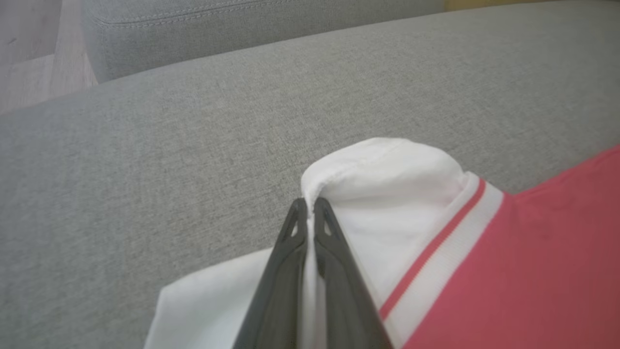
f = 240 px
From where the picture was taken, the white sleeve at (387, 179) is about 10.0 cm away.
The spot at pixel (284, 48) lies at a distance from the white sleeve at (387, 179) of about 13.7 cm.
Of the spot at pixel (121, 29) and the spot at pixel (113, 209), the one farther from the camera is the spot at pixel (121, 29).
